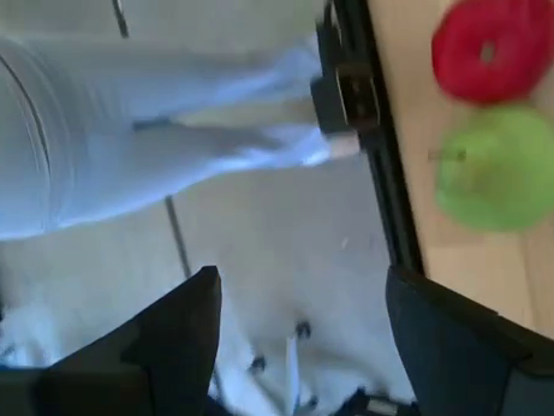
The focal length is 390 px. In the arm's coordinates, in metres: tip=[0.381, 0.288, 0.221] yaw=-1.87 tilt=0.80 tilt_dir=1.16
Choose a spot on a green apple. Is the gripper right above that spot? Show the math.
Green apple: at (502, 173)
Spot straight below the gripper: (484, 199)
Error right in the picture ≈ 0.007 m
Error up in the picture ≈ 0.015 m
Picture right, in the arm's axes = (cos(yaw), sin(yaw)) = (cos(-1.87), sin(-1.87)) = (-0.295, -0.956)
Picture up, in the arm's axes = (-sin(yaw), cos(yaw)) = (0.956, -0.295)
Move = error right × picture right + error up × picture up = 0.007 × (-0.295, -0.956) + 0.015 × (0.956, -0.295) = (0.012, -0.011) m
New position = tip + move = (0.381, 0.288) + (0.012, -0.011) = (0.393, 0.277) m
Length of the move = √(0.012² + (-0.011)²) = 0.016 m
Lined up (within 0.02 m)? 0.016 < 0.02, so yes
